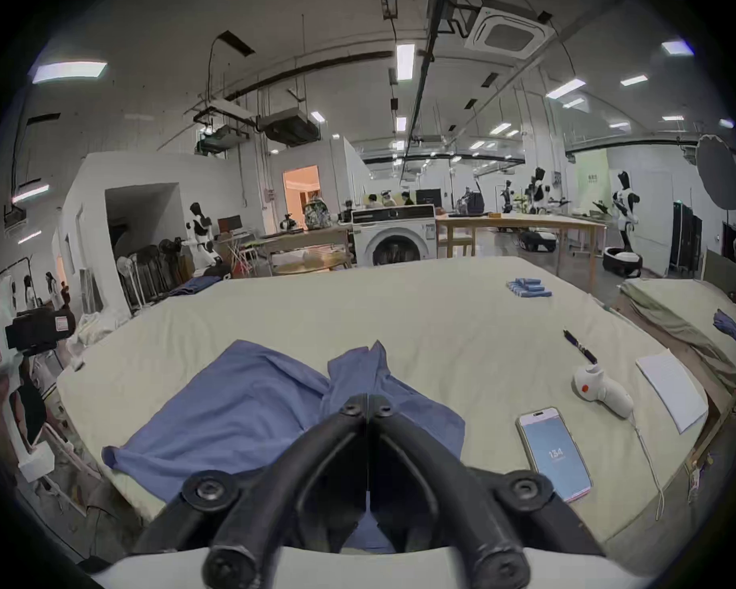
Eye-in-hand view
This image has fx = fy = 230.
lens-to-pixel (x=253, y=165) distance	523cm
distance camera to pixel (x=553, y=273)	235cm
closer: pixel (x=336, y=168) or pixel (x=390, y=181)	pixel (x=336, y=168)
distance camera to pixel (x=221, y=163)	474cm
